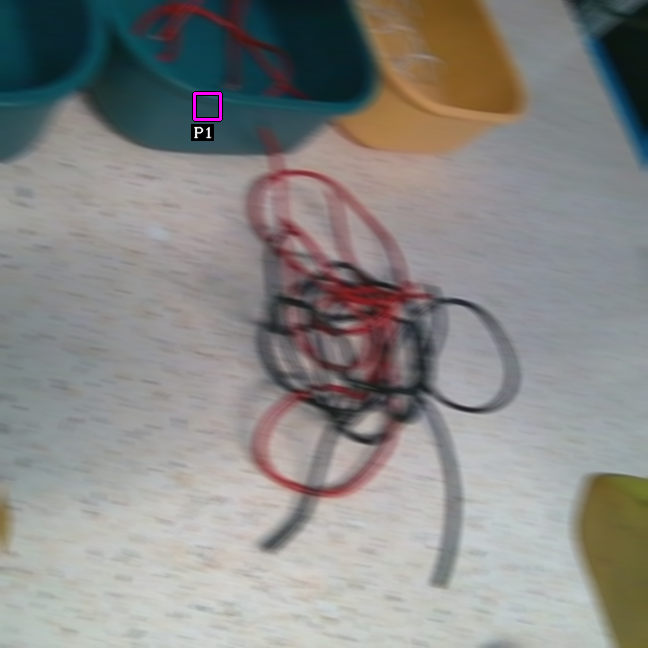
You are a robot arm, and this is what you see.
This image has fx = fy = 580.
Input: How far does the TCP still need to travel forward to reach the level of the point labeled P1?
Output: About 20.5 cm.
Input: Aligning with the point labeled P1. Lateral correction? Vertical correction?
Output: Left by 3.9 cm, up by 2.8 cm.
